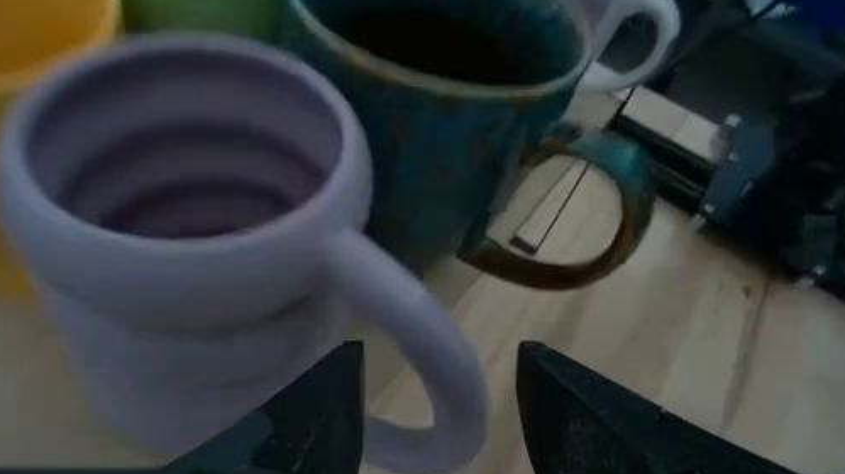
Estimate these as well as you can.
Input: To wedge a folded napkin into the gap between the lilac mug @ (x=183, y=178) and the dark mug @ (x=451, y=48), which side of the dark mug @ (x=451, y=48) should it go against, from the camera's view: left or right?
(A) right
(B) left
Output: B
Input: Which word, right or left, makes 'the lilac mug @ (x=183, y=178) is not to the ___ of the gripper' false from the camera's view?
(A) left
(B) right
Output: A
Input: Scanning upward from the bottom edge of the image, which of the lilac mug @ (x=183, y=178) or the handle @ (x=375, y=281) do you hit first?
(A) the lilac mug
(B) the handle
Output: B
